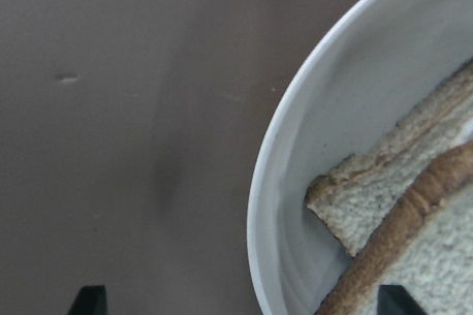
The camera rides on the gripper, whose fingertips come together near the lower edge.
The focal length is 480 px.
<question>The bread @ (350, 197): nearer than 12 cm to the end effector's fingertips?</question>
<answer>Yes.</answer>
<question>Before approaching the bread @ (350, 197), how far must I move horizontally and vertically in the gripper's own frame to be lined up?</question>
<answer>4.3 cm to the right; 3.0 cm up.</answer>
